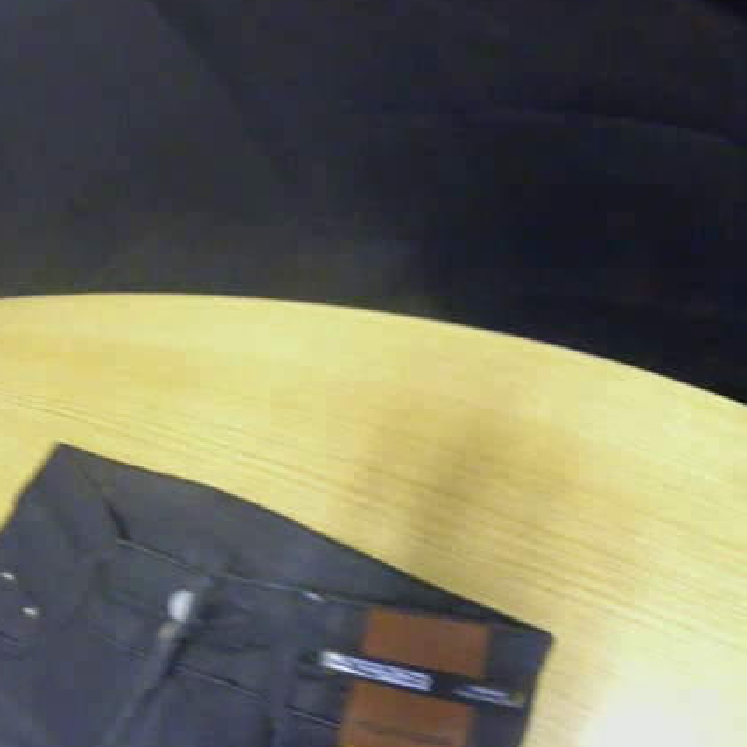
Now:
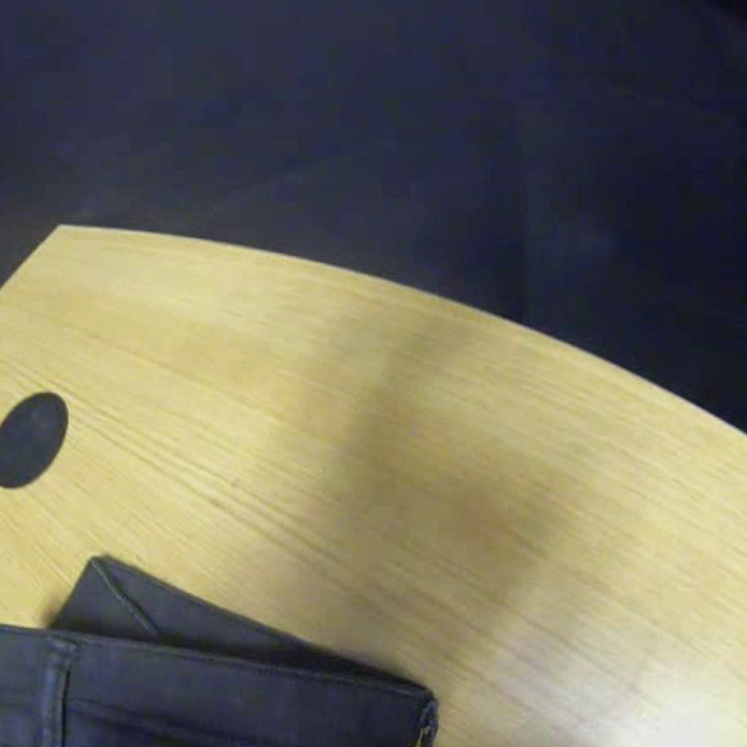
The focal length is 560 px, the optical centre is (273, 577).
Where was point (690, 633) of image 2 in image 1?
[247, 419]
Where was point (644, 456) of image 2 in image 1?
[233, 351]
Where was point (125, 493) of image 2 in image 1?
[8, 435]
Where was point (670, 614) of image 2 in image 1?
[236, 413]
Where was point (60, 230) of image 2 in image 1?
out of view
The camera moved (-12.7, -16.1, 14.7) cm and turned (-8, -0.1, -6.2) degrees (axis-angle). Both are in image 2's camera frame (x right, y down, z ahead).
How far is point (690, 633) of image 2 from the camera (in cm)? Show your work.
Match in image 1: (247, 419)
Lens distortion: too large to triangulate
Estimated depth ≈ 13.6 cm
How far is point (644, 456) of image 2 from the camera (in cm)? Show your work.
Match in image 1: (233, 351)
Lens distortion: too large to triangulate
Estimated depth ≈ 15.3 cm
